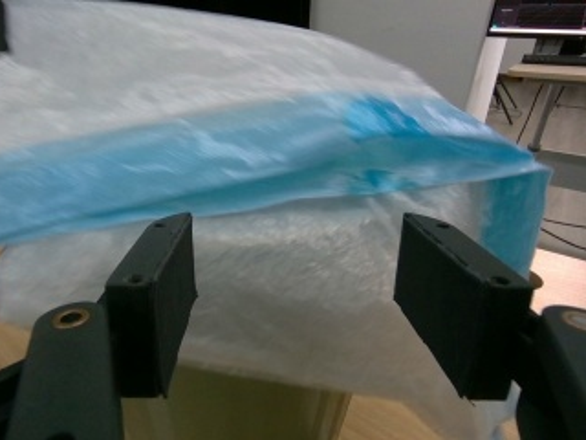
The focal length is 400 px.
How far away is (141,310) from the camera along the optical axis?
2.73 inches

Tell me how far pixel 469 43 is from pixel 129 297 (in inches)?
71.64

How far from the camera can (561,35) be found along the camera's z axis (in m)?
1.513

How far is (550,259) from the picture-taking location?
19.80 inches

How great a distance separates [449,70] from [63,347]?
1.839 m

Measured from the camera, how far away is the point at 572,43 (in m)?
1.568

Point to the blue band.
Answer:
[240,160]

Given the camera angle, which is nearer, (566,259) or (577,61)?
(566,259)

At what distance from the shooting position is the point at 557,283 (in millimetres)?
459

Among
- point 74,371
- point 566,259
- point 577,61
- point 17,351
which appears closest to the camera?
point 74,371

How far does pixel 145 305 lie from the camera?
0.069 metres

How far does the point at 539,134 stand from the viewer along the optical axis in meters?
1.646

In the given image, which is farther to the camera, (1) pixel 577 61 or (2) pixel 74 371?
(1) pixel 577 61

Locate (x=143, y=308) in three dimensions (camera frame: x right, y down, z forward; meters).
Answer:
(-0.027, 0.016, 0.069)

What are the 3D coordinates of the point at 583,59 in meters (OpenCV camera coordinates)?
(0.998, -0.555, 1.452)

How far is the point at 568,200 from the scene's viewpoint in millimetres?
2226

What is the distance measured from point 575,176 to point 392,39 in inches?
36.14

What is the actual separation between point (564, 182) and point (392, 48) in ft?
2.918
